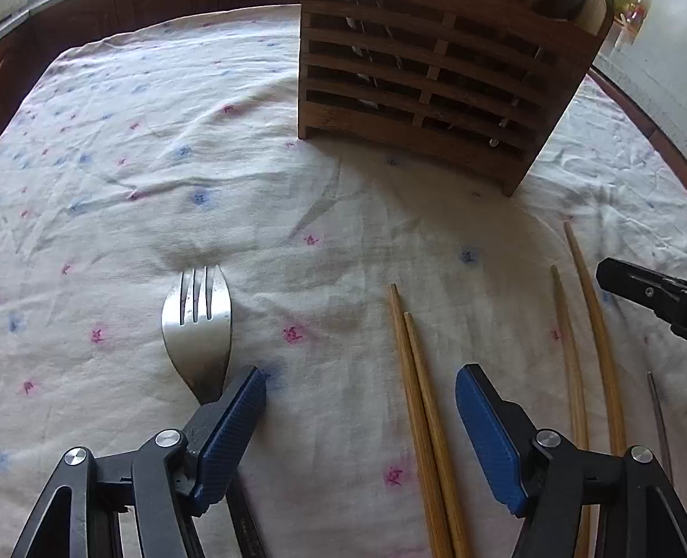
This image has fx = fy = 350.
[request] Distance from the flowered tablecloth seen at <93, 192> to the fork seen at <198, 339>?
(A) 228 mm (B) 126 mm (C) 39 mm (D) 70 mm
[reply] B
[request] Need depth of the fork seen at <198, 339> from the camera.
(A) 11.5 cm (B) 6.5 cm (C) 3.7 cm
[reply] A
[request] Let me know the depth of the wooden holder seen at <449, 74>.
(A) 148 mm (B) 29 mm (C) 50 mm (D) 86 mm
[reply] A
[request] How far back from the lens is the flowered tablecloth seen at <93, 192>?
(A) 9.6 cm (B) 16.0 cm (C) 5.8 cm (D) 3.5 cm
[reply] B
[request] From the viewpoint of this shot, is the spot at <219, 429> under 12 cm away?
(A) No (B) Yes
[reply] B
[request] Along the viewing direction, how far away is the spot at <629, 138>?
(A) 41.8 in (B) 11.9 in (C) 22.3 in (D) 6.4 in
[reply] B
